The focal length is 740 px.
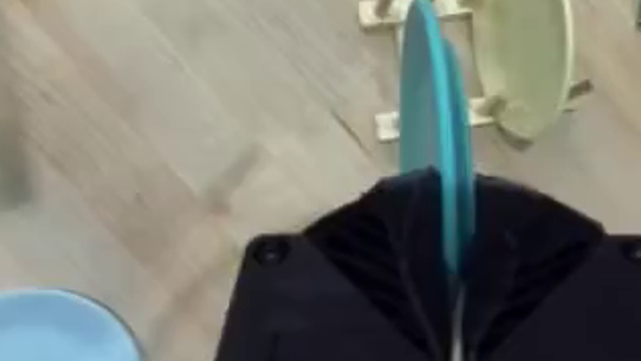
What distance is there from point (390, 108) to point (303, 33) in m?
0.068

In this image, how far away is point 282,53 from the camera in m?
0.445

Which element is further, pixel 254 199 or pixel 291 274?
pixel 254 199

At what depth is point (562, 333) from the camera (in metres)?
0.125

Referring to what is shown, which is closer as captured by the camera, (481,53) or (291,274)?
(291,274)

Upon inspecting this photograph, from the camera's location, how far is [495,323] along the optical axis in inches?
5.17

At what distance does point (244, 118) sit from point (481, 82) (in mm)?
141

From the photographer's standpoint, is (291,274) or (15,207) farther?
(15,207)

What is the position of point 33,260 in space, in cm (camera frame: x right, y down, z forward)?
(-15.2, 4.3, 43.7)

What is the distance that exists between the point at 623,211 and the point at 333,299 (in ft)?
1.183

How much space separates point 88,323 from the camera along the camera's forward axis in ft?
1.410

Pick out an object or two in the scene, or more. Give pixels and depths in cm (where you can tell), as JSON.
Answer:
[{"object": "cream-yellow plate", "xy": [530, 27], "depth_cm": 36.9}, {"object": "teal round plate", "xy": [433, 132]}]

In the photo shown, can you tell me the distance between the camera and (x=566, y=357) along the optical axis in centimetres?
12.0

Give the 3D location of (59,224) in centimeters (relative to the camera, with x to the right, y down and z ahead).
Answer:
(-13.9, 2.3, 43.8)

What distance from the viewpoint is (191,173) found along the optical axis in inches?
17.36

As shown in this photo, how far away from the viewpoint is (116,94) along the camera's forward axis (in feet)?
1.451

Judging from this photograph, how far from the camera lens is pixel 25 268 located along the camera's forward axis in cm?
43.7

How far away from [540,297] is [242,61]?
335 mm
